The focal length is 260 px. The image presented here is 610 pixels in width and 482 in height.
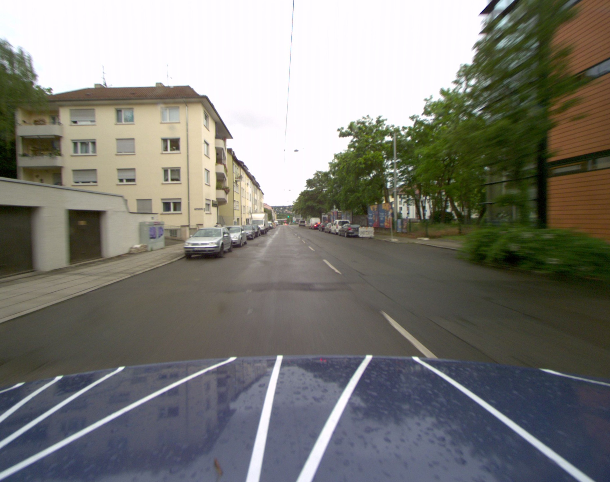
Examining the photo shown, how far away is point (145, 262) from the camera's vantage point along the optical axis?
10987mm

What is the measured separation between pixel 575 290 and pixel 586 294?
327 millimetres

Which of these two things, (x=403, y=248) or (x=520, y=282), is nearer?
(x=520, y=282)

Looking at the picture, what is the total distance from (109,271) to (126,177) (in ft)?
63.2

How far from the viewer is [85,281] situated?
740 cm

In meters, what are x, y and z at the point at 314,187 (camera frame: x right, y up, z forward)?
(2.22, 15.07, 72.98)

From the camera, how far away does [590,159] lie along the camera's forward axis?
10.6m

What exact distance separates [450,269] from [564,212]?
5.18 meters

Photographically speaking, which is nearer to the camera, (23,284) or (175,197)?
(23,284)

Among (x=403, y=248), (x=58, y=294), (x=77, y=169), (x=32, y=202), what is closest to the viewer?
(x=58, y=294)

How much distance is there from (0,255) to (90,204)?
11.6 ft

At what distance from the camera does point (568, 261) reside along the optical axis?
25.7 ft

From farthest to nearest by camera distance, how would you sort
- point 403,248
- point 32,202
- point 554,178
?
point 403,248 → point 554,178 → point 32,202

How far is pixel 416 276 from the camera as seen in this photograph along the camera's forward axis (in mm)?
9977

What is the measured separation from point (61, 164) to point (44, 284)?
23.7 m

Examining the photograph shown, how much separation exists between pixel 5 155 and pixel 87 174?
32.1ft

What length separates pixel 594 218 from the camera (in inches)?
420

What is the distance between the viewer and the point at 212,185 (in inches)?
1070

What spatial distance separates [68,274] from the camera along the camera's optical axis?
814cm

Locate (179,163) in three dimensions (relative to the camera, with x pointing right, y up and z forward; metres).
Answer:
(-12.13, 7.44, 23.80)

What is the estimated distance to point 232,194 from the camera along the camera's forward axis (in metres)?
39.4

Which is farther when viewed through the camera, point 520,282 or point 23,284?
point 520,282

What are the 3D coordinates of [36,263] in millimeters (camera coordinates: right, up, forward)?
(-8508, -724, 7598)
